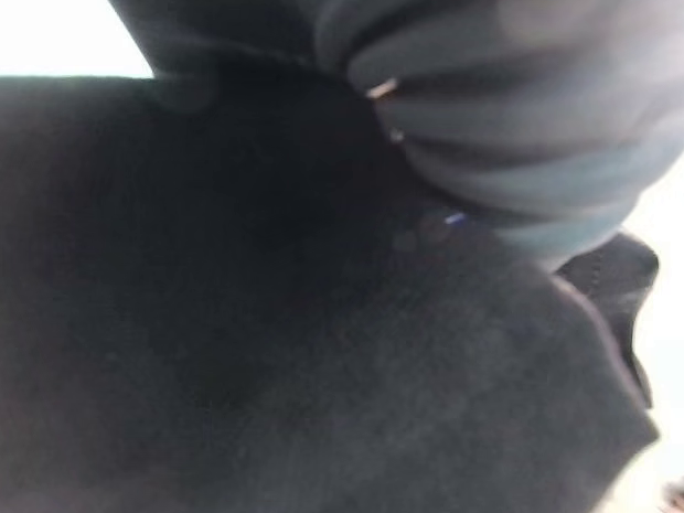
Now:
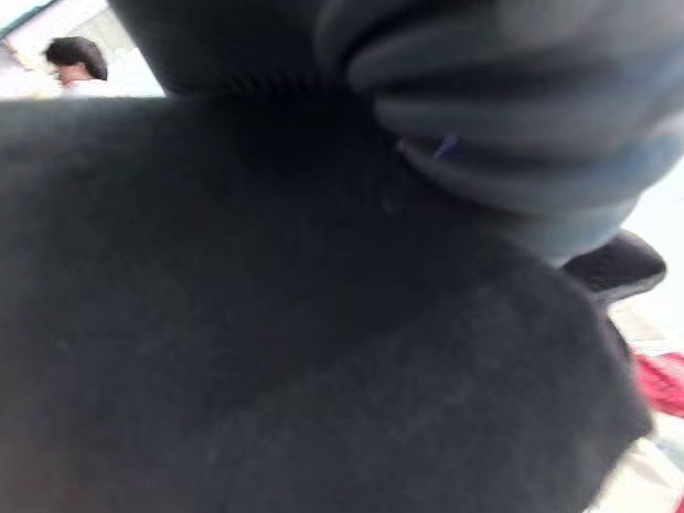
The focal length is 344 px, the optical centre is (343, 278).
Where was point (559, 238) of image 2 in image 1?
on the gripper
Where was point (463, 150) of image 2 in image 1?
on the gripper
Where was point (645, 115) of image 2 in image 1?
on the gripper
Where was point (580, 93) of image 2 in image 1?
on the gripper
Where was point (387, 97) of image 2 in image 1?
on the gripper
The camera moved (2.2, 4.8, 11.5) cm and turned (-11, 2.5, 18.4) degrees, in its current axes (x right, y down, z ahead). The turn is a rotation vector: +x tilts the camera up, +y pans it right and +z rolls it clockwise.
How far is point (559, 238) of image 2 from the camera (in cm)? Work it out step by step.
In image 1: it moves with the camera, so can't triangulate
Depth by eye: about 6.2 cm
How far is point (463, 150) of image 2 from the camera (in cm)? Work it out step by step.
In image 1: it moves with the camera, so can't triangulate
Depth by eye: about 5.5 cm
